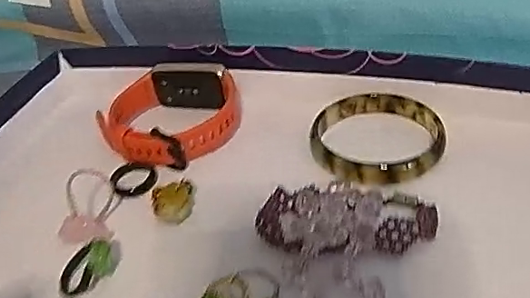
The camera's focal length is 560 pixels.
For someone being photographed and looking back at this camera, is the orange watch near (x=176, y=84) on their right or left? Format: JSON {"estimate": "right"}
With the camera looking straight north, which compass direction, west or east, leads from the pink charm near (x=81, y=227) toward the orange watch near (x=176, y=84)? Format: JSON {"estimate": "east"}
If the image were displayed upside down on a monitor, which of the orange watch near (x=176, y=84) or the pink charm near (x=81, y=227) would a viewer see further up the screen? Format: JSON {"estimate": "the pink charm"}
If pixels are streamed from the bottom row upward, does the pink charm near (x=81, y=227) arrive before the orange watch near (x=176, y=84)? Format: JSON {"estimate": "yes"}
